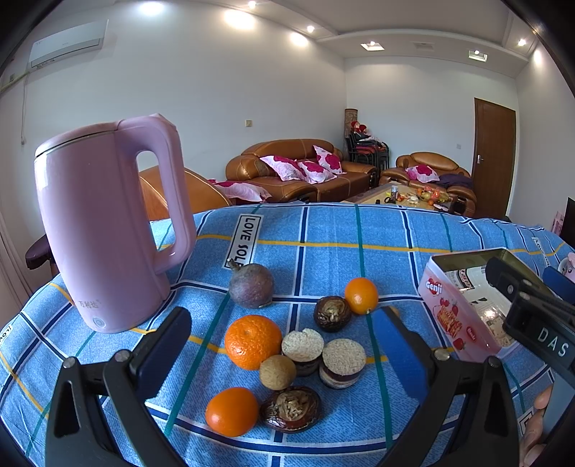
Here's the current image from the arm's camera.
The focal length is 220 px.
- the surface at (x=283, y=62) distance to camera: 231 centimeters
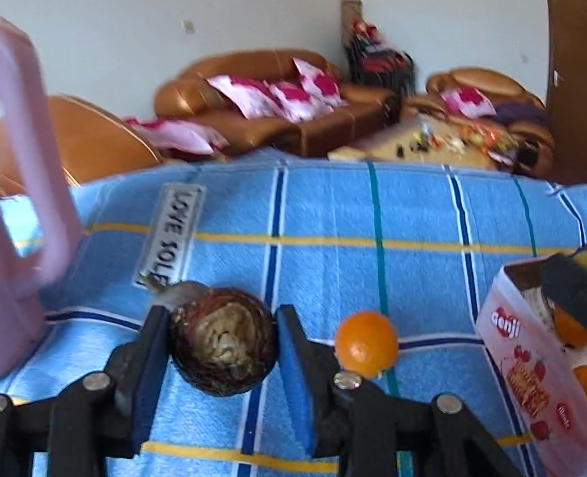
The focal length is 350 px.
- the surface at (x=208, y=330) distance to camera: 10 centimeters
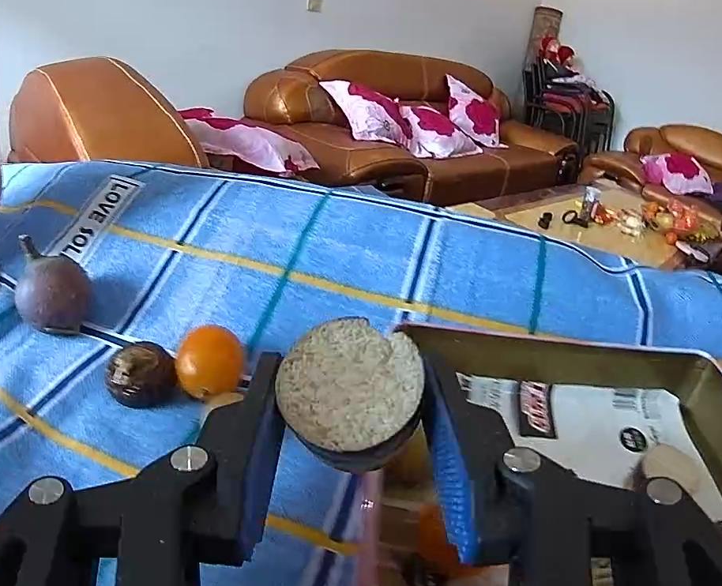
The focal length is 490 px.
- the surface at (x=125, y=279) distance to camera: 29 centimeters
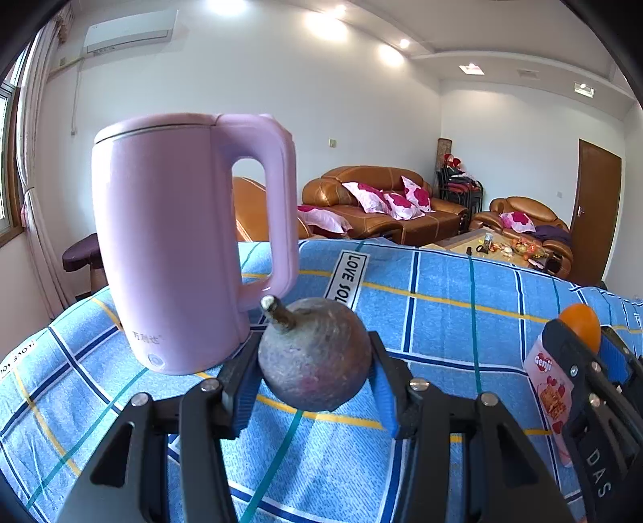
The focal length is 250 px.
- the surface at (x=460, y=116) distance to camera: 303 centimeters
